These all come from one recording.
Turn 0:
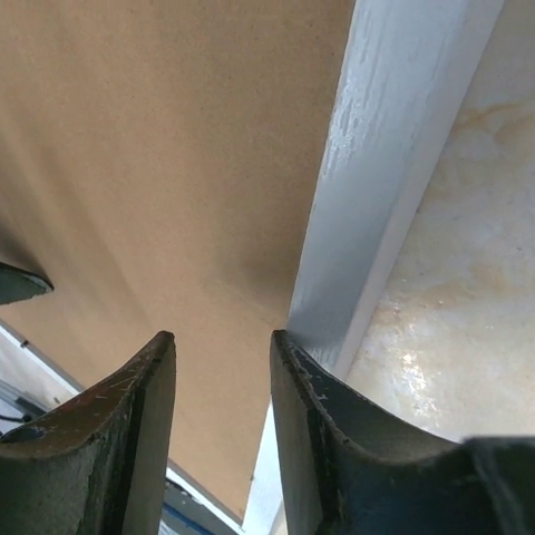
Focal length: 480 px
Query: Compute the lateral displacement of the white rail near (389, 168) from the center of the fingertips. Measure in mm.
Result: right 34
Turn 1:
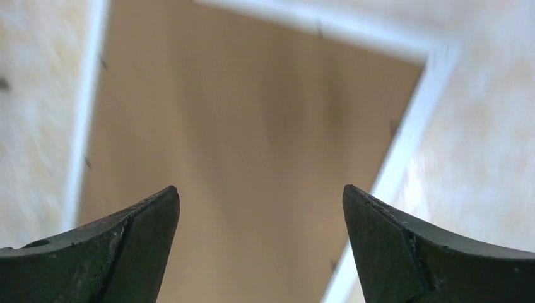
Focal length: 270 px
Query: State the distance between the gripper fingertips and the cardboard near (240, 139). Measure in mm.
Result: 147
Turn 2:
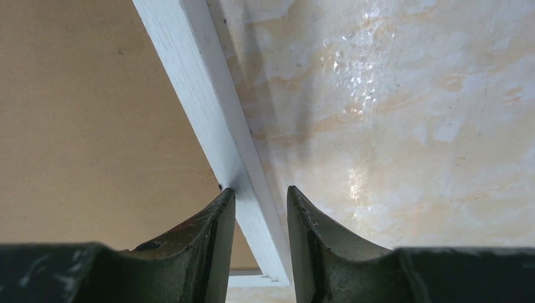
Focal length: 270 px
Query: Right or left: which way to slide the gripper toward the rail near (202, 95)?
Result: left
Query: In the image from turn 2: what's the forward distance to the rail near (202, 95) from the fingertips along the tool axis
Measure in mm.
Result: 15
